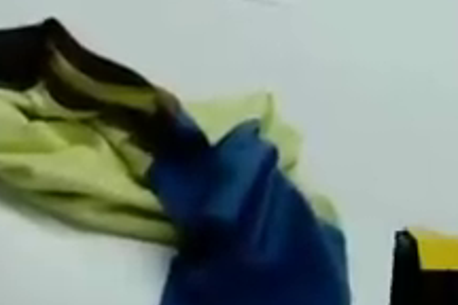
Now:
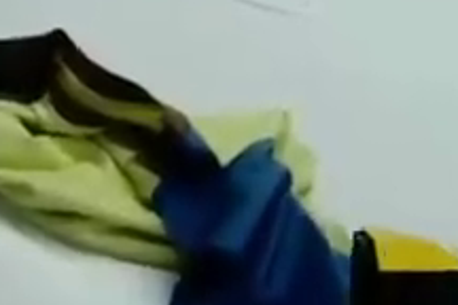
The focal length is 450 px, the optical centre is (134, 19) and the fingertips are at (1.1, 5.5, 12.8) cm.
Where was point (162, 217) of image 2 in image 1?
[157, 194]
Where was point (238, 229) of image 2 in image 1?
[229, 202]
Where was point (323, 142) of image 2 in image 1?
[305, 123]
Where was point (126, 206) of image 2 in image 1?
[121, 185]
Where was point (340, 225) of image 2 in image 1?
[325, 197]
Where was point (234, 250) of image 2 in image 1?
[227, 220]
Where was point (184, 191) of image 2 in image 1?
[177, 169]
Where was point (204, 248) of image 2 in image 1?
[198, 220]
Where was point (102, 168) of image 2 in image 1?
[97, 150]
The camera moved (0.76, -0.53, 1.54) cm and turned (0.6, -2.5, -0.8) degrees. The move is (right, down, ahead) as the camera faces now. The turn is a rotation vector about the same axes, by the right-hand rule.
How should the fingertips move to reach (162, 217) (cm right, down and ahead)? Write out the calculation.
Same point in image 1: (157, 194)
Lens distortion: too large to triangulate
Depth by eye ≈ 24.6 cm
Right of the camera ≈ 1.6 cm
Down from the camera ≈ 11.6 cm
Offset = (right, down, depth) − fingertips = (1.6, 11.6, 24.6) − (1.1, 5.5, 12.8) = (0.5, 6.1, 11.8) cm
Between the fingers? no
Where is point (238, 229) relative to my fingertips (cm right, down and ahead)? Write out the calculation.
Same point in image 1: (229, 202)
Lens distortion: too large to triangulate
Depth by eye ≈ 19.8 cm
Right of the camera ≈ 5.1 cm
Down from the camera ≈ 10.3 cm
Offset = (right, down, depth) − fingertips = (5.1, 10.3, 19.8) − (1.1, 5.5, 12.8) = (4.0, 4.8, 7.0) cm
Between the fingers? no
